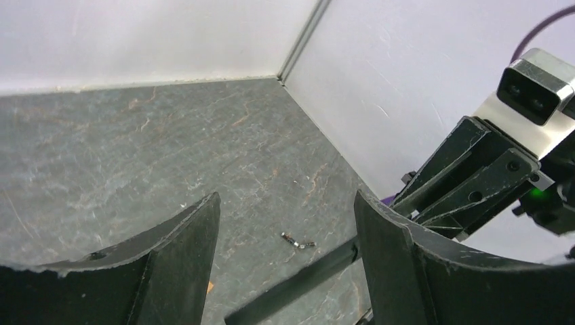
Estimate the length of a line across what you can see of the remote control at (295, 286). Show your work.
Actual span ≈ 1.6 cm
Opposite edges: (289, 277), (301, 296)
Apparent span = √((301 - 289)² + (296 - 277)²) = 22 px
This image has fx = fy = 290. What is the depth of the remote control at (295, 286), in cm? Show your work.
Distance = focal length · actual span / apparent span = 290 · 1.6 / 22 = 21.1 cm
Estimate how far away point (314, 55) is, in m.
0.97
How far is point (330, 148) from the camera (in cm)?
90.4
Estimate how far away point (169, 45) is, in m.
0.69
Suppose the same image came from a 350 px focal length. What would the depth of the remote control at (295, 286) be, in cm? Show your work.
Distance = focal length · actual span / apparent span = 350 · 1.6 / 22 = 25.5 cm
